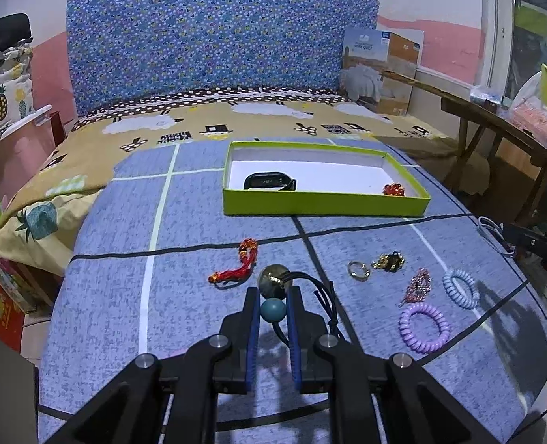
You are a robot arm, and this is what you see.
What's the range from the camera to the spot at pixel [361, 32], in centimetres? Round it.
105 centimetres
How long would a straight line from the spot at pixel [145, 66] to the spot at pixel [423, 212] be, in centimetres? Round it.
144 centimetres
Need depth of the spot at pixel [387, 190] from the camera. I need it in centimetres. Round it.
32 centimetres
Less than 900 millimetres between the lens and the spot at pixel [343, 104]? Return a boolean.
False
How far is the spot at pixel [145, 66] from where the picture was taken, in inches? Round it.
40 inches
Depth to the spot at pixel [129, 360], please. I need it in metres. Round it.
0.13 metres
